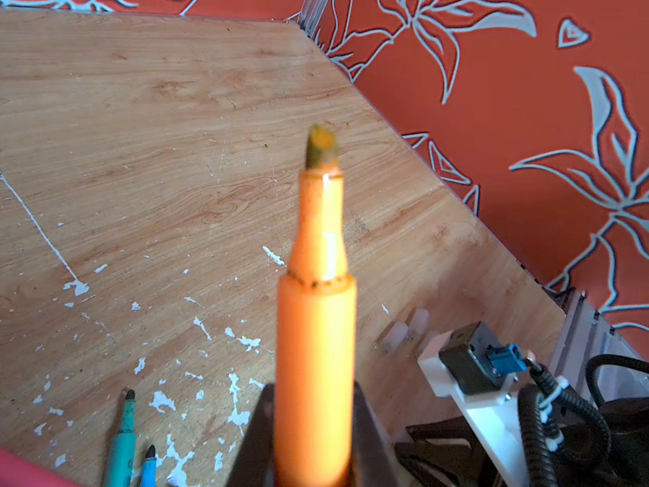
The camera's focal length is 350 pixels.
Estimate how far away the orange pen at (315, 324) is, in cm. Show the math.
Actual size ~ 1.5 cm
Edge pixels: (277, 324), (355, 326)
Apparent size = sqrt((355 - 277)**2 + (326 - 324)**2) = 78 px
Distance from the camera = focal length * actual size / apparent size = 350 * 1.5 / 78 = 6.7 cm
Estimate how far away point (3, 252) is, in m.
0.268
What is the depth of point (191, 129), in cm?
43.0
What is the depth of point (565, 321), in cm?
51.7
